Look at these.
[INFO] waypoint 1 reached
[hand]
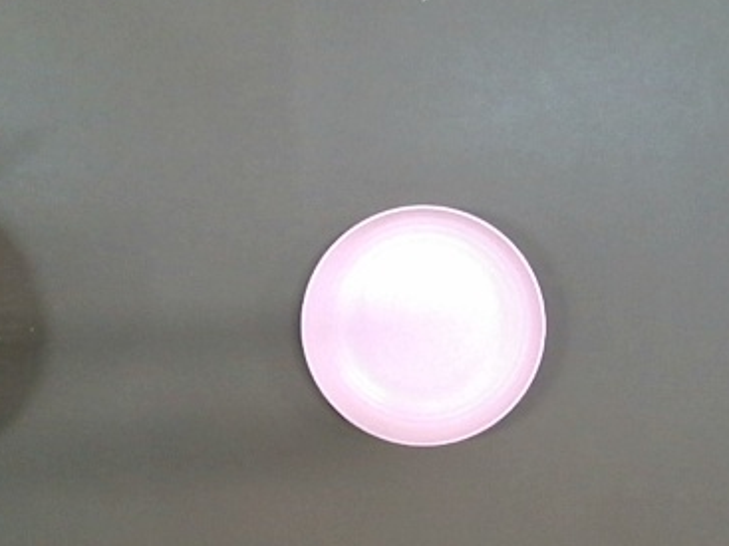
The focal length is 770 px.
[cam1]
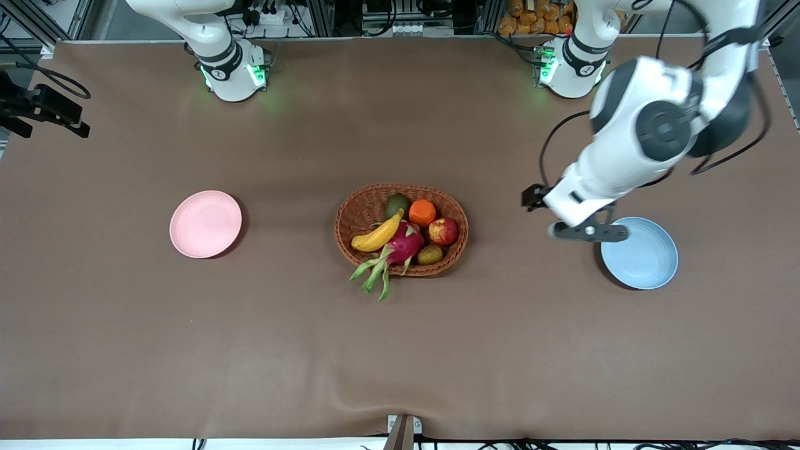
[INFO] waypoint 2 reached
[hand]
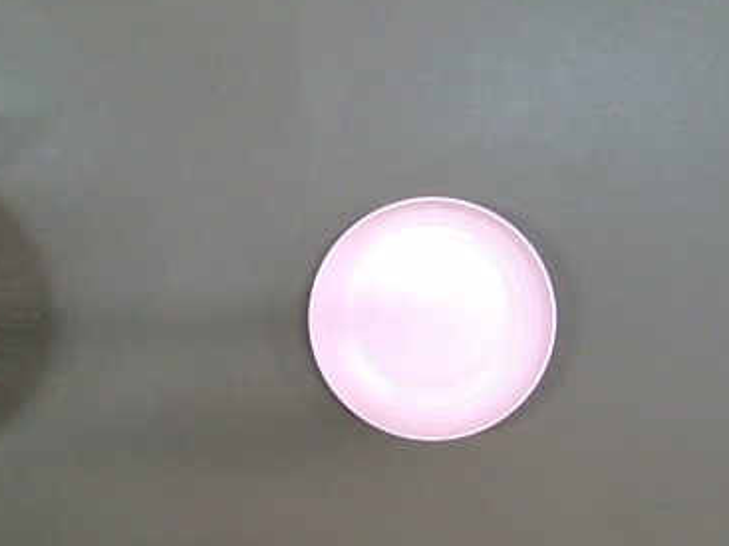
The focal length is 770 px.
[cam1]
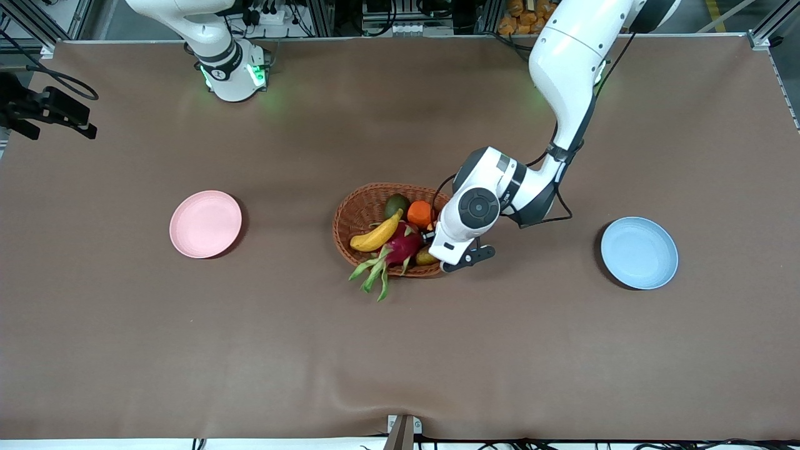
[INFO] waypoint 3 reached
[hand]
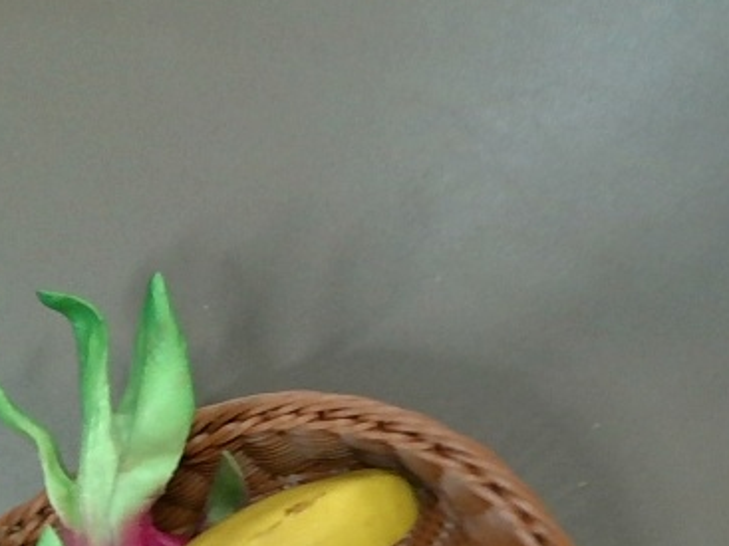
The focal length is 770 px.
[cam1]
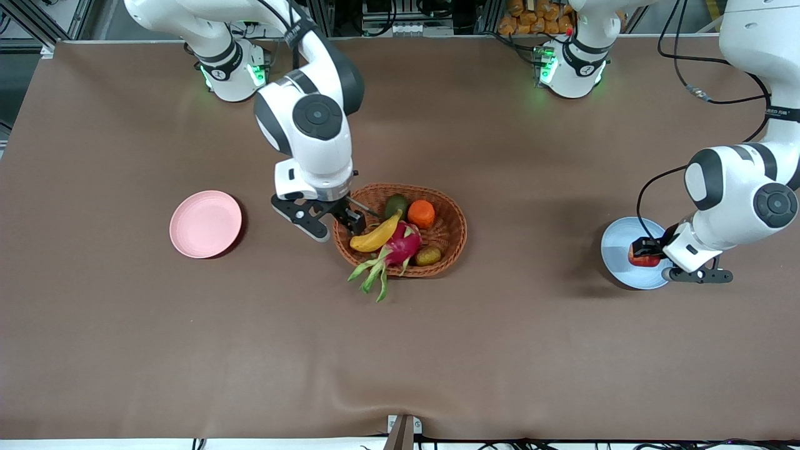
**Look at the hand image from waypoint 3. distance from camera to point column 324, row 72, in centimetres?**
37.6 cm

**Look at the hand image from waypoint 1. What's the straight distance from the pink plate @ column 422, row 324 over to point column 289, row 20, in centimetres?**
26.1 cm

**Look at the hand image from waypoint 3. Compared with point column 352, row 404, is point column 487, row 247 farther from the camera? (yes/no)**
yes

